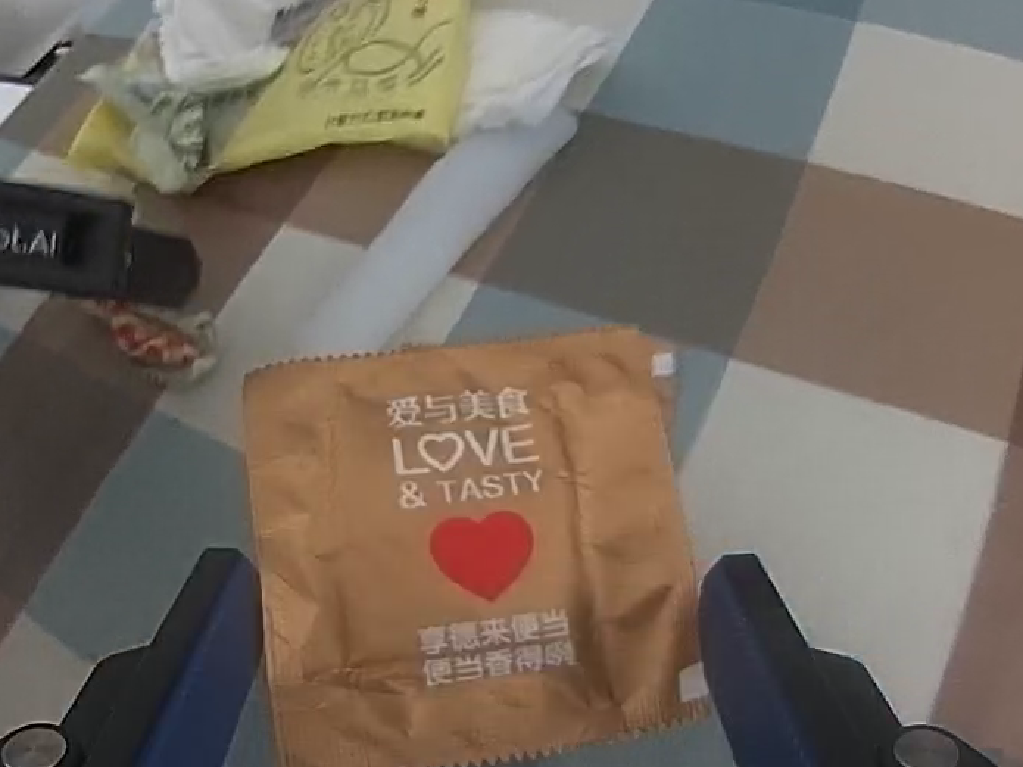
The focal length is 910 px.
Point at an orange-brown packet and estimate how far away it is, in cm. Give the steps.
Location: (474, 549)
Edges: (450, 347), (494, 759)
Size in pixels = sqrt((494 - 450)^2 + (759 - 347)^2) = 414 px
Real size ≈ 5.8 cm
Depth = focal length * real size / size in pixels = 910 * 5.8 / 414 = 12.7 cm
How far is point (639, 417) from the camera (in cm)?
13.1
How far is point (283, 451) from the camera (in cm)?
12.3
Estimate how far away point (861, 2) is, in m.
0.25
